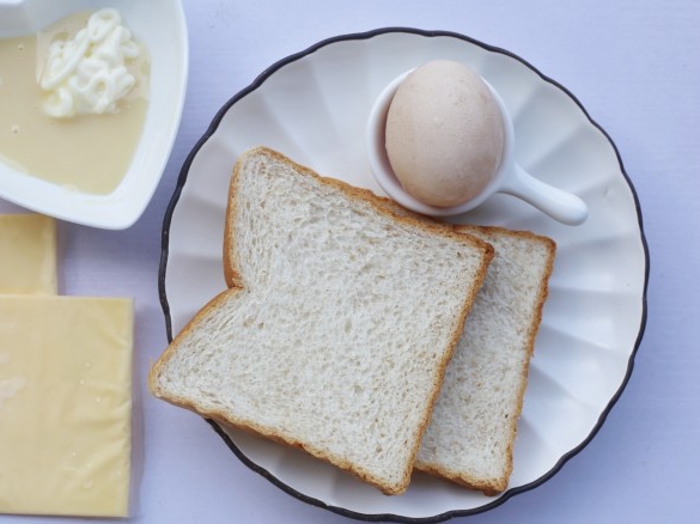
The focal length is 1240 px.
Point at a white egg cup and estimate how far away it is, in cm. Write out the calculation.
Position in the image: (498, 183)
Endpoints: (366, 135), (586, 209)
Size in pixels = sqrt((586 - 366)^2 + (209 - 135)^2) = 232 px
Physical size ≈ 9.0 cm
Depth = focal length * physical size / size in pixels = 1240 * 9.0 / 232 = 48.1 cm
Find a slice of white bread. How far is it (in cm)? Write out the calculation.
Position in the image: (324, 320)
Endpoints: (315, 174), (336, 465)
Size in pixels = sqrt((336 - 315)^2 + (465 - 174)^2) = 292 px
Physical size ≈ 11.5 cm
Depth = focal length * physical size / size in pixels = 1240 * 11.5 / 292 = 48.8 cm
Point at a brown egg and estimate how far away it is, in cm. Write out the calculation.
Position in the image: (444, 134)
Endpoints: (440, 61), (446, 206)
Size in pixels = sqrt((446 - 440)^2 + (206 - 61)^2) = 145 px
Physical size ≈ 5.4 cm
Depth = focal length * physical size / size in pixels = 1240 * 5.4 / 145 = 46.2 cm
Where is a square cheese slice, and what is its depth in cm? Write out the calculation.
Position in the image: (30, 404)
Endpoints: (18, 297), (42, 512)
Size in pixels = sqrt((42 - 18)^2 + (512 - 297)^2) = 216 px
Physical size ≈ 9.0 cm
Depth = focal length * physical size / size in pixels = 1240 * 9.0 / 216 = 51.7 cm
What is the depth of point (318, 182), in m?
0.49
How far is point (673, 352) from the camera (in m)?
0.53
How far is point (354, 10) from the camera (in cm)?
52.8
